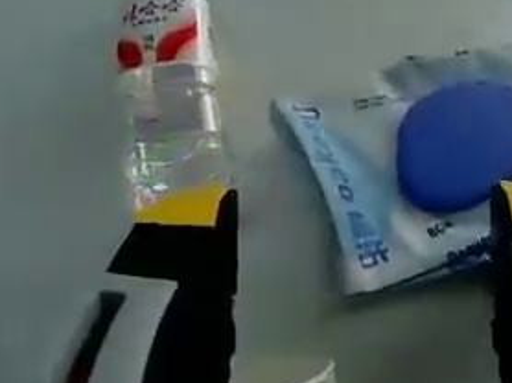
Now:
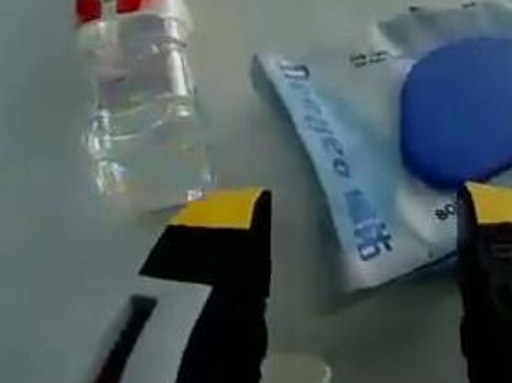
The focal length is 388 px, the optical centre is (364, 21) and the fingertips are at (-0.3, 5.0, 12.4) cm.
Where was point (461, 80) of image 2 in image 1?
[452, 119]
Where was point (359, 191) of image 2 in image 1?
[360, 213]
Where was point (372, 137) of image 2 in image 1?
[372, 167]
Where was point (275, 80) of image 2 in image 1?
[290, 120]
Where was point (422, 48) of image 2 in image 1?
[418, 92]
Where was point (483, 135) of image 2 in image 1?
[471, 166]
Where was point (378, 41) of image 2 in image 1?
[379, 86]
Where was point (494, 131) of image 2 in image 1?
[481, 162]
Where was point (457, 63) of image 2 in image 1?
[450, 104]
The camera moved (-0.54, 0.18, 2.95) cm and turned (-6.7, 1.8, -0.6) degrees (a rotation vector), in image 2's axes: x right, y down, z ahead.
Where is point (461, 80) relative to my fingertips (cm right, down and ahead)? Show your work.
In image 1: (452, 119)
Lens distortion: small
Corrected for the turn = (452, 119) rotated by (6.7, -1.8, 0.6) degrees = (437, 72)
Parallax in x = 437 − 461 = -24 px
Pixels from centre = 437 − 364 = 73 px
Depth = (focal length × move right − pixels from centre × move ahead) / parallax = (388 × (-0.54) − 73 × 2.95) / (-24) = (-209.52 − 215.35) / (-24) = -424.87 / (-24) = 17.7 cm
Right of the camera = (x − centre x) × depth / focal length = (461 − 364) × 17.7 / 388 = 4.4 cm
Down from the camera = (y − centre y) × depth / focal length = (80 − 21) × 17.7 / 388 = 2.7 cm
Offset = (right, down, depth) − fingertips = (4.4, 2.7, 17.7) − (-0.3, 5.0, 12.4) = (4.7, -2.3, 5.3) cm
Would the fingertips close on that exact spot? no
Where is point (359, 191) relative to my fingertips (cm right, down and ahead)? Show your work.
In image 1: (360, 213)
Lens distortion: too large to triangulate
Depth by eye ≈ 13.3 cm
Right of the camera ≈ -0.2 cm
Down from the camera ≈ 6.3 cm
Offset = (right, down, depth) − fingertips = (-0.2, 6.3, 13.3) − (-0.3, 5.0, 12.4) = (0.1, 1.3, 0.9) cm
Would the fingertips close on that exact spot? maybe
